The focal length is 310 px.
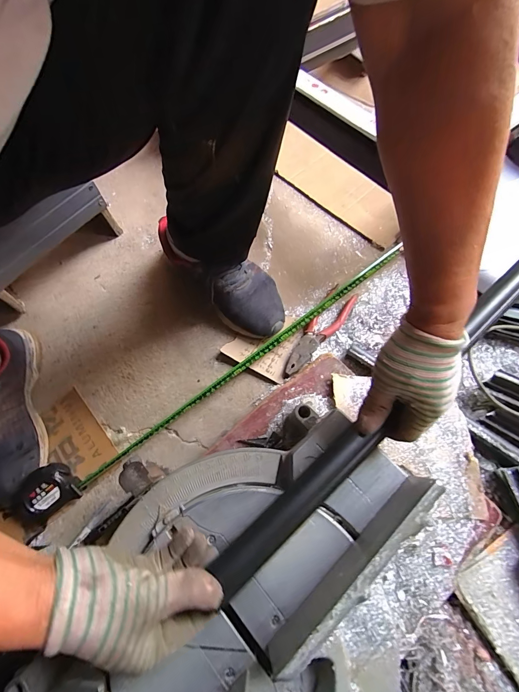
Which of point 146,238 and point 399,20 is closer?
point 399,20

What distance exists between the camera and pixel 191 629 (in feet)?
0.894

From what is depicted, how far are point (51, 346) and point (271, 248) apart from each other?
451 millimetres

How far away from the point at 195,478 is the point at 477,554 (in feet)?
1.244

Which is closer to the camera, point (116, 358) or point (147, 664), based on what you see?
point (147, 664)

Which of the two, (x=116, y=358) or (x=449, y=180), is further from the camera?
(x=116, y=358)

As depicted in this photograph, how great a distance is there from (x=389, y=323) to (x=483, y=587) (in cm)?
37.7

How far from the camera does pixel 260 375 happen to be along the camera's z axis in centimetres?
51.8

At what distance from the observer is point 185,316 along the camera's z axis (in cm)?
57.1

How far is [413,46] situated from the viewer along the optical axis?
22.0 centimetres

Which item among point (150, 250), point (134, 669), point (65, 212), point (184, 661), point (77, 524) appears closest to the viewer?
point (134, 669)

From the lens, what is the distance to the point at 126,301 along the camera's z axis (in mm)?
589

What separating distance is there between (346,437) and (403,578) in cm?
20.6

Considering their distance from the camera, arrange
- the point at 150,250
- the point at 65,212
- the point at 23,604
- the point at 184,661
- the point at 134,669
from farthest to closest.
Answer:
the point at 150,250, the point at 65,212, the point at 184,661, the point at 134,669, the point at 23,604

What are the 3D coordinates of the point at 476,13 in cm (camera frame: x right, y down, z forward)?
(13.0, -20.0, 19.2)

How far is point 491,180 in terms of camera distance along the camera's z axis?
0.791 ft

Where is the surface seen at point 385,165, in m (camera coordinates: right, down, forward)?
(0.109, -0.158, 0.277)

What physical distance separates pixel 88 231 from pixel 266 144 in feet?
1.789

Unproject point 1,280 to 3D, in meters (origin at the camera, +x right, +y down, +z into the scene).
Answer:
(-0.426, -0.109, 0.499)

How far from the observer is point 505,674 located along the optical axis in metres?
0.366

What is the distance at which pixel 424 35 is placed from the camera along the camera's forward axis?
213mm

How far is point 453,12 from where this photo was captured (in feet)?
0.651

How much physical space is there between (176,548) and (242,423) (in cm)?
18.9
